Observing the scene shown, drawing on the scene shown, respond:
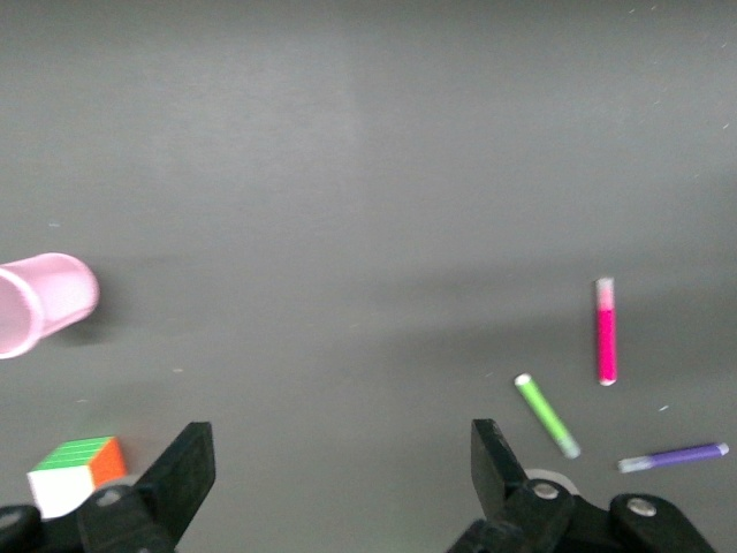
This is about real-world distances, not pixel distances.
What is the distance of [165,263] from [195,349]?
0.344 feet

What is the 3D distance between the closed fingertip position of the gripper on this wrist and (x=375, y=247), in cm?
34.8

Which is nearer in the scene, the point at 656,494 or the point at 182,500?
the point at 182,500

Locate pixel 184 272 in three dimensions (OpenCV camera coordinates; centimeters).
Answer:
(-20.9, -1.0, 49.7)

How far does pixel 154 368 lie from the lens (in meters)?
0.520

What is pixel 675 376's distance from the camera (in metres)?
0.541

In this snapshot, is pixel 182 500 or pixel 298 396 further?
pixel 298 396

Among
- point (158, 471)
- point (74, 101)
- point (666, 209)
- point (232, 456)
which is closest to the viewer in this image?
point (158, 471)

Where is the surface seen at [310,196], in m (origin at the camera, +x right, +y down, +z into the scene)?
(-0.067, -0.092, 0.484)

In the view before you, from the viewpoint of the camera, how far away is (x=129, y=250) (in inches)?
19.29

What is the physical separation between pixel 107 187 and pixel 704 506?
0.827m

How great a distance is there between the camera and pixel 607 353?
0.523 m

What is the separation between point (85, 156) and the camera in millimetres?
468

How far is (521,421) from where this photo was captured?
54.7 cm

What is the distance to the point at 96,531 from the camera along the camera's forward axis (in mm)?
93

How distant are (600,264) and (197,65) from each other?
48.8 centimetres

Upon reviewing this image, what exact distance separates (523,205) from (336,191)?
0.676 ft

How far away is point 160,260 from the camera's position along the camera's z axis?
494 millimetres

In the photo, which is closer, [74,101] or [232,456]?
[74,101]

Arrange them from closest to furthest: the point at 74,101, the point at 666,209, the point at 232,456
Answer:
the point at 74,101
the point at 666,209
the point at 232,456

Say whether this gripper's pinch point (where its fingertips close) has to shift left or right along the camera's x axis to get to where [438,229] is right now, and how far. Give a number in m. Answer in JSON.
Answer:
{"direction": "right", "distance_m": 0.083}

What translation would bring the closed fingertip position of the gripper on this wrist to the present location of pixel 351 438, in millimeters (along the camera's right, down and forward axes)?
(-15, 130, 381)

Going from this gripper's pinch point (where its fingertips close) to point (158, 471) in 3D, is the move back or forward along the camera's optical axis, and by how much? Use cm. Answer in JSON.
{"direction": "back", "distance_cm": 4.6}

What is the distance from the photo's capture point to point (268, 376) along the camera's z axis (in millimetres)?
525

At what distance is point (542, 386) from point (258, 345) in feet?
1.125

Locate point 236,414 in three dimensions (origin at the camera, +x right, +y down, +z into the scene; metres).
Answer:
(-0.163, 0.159, 0.534)

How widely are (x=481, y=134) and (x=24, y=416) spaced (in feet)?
2.038
